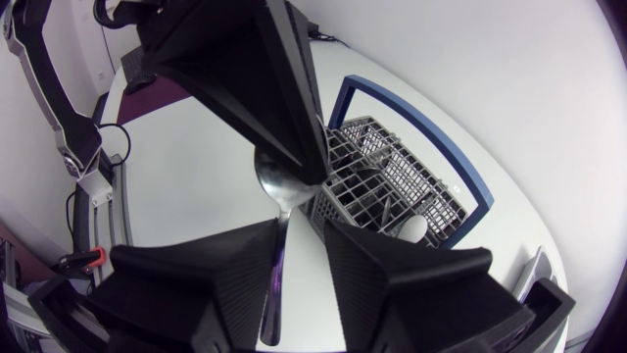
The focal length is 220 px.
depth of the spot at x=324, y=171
About 90 mm.
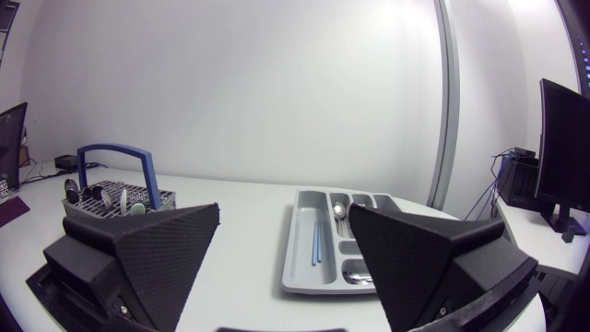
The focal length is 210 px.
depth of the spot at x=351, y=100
About 764 mm.
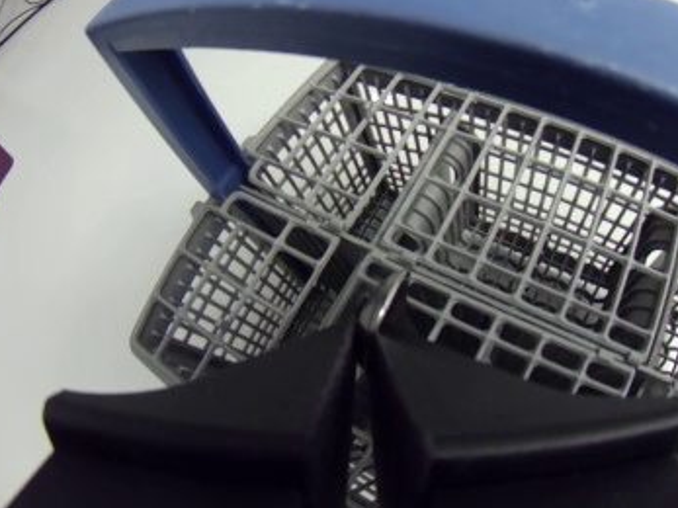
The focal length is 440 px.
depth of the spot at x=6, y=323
About 322 mm.
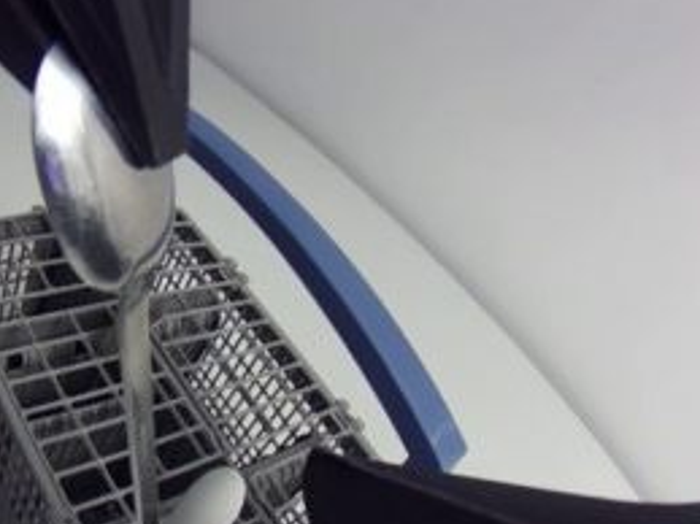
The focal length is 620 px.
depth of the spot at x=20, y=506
About 214 mm.
